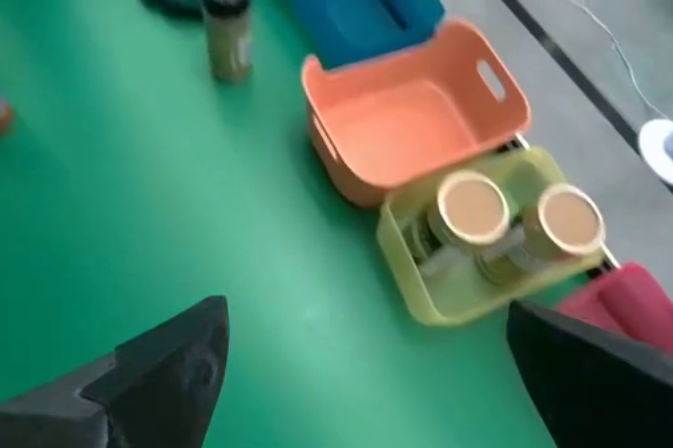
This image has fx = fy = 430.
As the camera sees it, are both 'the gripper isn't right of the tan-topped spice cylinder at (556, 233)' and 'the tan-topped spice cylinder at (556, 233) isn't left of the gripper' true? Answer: yes
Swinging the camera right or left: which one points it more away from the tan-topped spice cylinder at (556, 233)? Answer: left
